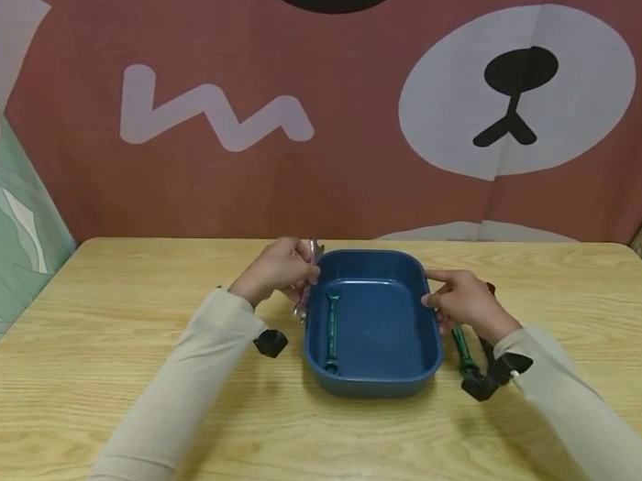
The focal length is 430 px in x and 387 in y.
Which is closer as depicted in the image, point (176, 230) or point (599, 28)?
point (599, 28)

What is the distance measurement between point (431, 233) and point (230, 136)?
1.312ft

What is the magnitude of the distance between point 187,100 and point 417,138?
346mm

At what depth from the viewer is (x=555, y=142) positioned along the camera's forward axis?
0.65 metres

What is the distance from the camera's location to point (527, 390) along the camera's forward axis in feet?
1.40

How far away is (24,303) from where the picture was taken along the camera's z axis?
679 millimetres

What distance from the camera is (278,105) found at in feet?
2.00

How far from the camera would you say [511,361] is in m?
0.44

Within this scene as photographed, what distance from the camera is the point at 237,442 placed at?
501mm

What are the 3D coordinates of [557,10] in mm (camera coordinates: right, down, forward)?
(298, -323, 519)

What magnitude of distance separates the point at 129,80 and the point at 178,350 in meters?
0.42

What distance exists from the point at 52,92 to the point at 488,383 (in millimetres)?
700

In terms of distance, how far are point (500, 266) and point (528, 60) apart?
1.190ft

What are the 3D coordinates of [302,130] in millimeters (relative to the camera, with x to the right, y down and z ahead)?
(-27, -184, 637)

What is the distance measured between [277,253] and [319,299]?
0.18 m

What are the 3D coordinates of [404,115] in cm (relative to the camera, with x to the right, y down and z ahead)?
(12.3, -20.3, 61.9)

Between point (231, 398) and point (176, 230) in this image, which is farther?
point (176, 230)

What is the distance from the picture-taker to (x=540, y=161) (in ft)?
2.20

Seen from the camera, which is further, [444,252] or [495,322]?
[444,252]

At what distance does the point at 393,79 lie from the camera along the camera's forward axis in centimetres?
58.1

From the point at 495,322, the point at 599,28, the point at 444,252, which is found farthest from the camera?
the point at 444,252

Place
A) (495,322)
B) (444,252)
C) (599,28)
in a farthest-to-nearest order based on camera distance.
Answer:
(444,252) → (599,28) → (495,322)

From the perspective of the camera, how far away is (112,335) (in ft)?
2.05
